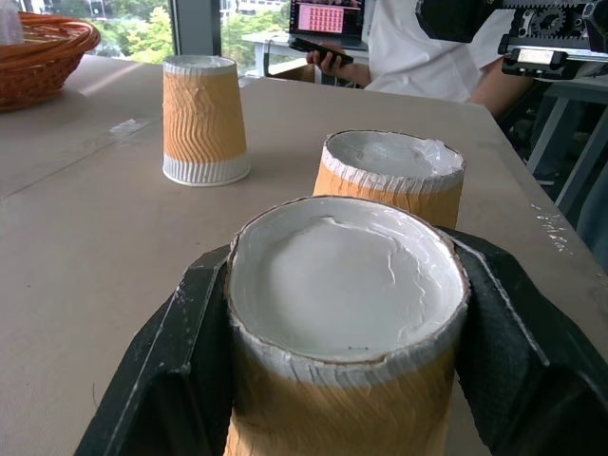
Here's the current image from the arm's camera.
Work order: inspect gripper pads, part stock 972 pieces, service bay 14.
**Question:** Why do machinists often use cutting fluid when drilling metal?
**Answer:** It cools and lubricates the drill bit, which reduces wear and gives a cleaner cut.

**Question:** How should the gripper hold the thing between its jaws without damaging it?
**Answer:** It should squeeze gently and evenly so the paper sides don't get crushed.

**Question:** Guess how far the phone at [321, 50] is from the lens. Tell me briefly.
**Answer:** Approximately 88.8 centimetres.

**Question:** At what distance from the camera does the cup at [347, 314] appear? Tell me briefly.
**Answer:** Estimated at 7.3 centimetres.

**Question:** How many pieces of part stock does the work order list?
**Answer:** The work order lists 972 pieces of part stock.

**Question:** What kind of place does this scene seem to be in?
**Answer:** It looks like an indoor room with large windows that show greenery outside.

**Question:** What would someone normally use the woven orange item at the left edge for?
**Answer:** Holding or carrying small items

